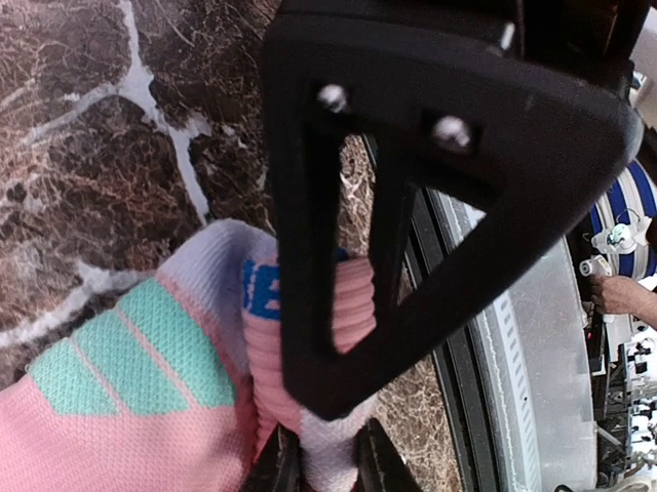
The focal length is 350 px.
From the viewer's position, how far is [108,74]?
3.71 inches

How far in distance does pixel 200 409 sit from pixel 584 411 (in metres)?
0.642

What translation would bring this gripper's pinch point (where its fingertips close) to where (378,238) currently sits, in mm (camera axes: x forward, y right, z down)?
(21, 16, -57)

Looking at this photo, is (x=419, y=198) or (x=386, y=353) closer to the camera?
(x=386, y=353)

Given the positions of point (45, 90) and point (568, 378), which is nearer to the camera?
point (45, 90)

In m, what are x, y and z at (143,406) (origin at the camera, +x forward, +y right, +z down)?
(0.067, -0.039, 0.036)

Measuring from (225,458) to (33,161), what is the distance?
0.317ft

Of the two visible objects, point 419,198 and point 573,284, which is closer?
point 419,198

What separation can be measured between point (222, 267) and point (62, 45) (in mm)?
97

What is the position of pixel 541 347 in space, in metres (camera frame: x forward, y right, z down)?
(0.292, 0.219, 0.100)

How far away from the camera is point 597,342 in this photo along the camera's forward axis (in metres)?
0.546

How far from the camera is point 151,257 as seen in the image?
0.093 meters

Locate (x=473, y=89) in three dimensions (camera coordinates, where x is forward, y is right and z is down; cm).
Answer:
(3.9, 2.0, -2.0)

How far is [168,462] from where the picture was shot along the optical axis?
6.7 centimetres

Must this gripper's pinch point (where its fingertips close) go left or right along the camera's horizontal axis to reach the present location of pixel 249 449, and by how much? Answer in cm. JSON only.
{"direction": "left", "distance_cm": 2.2}

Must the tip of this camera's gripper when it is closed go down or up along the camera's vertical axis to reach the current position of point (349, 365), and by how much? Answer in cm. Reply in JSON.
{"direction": "up", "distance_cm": 3.1}

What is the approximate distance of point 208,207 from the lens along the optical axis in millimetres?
110

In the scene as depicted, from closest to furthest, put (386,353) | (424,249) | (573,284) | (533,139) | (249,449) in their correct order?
(533,139) < (386,353) < (249,449) < (424,249) < (573,284)

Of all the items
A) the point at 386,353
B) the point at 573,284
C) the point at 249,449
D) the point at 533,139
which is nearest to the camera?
the point at 533,139

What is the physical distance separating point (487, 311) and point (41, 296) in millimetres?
233

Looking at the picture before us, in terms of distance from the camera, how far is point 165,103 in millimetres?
107

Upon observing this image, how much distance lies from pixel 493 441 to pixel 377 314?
6.64 inches

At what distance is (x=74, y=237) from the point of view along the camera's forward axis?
79 mm

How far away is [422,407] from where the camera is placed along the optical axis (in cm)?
15.3

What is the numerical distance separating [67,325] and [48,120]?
60 millimetres

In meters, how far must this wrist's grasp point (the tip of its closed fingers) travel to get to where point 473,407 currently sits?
0.135

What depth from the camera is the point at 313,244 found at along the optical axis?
6.5 centimetres
